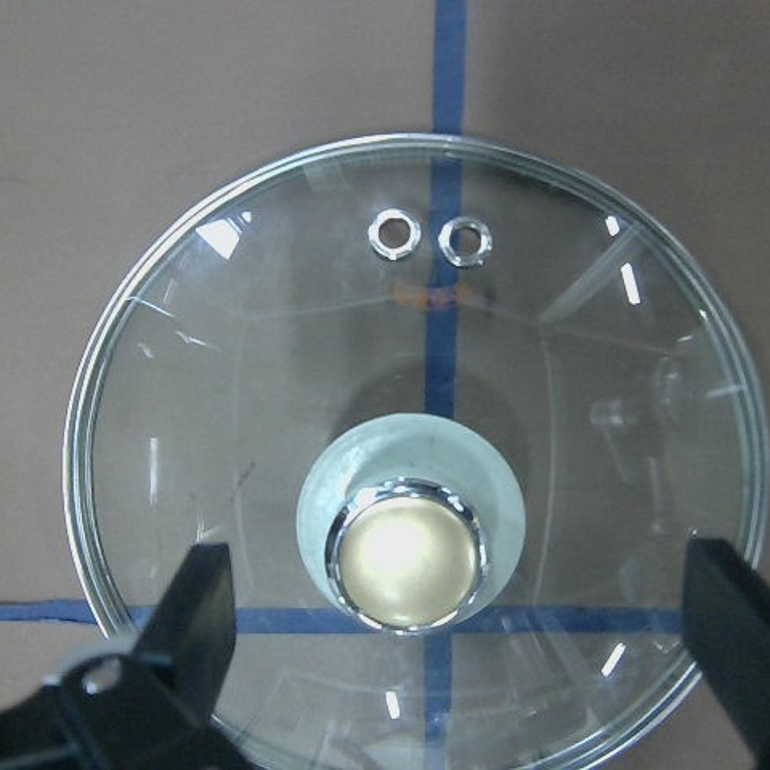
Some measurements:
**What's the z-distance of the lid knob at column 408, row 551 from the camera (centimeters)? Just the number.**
19.6

